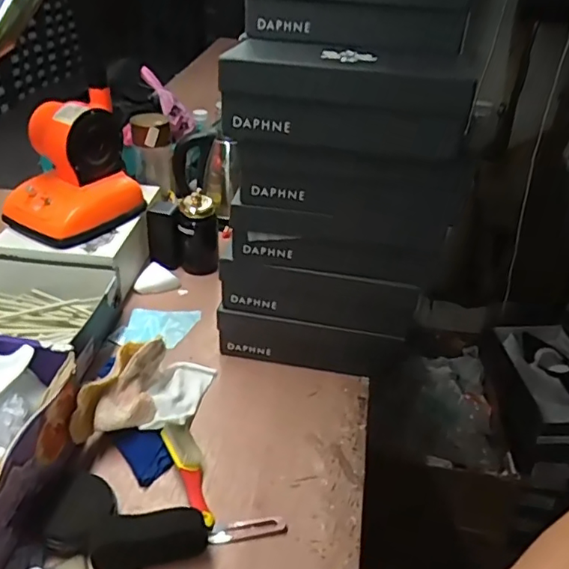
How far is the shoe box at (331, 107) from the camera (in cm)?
73.4
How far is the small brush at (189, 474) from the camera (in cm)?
74.2
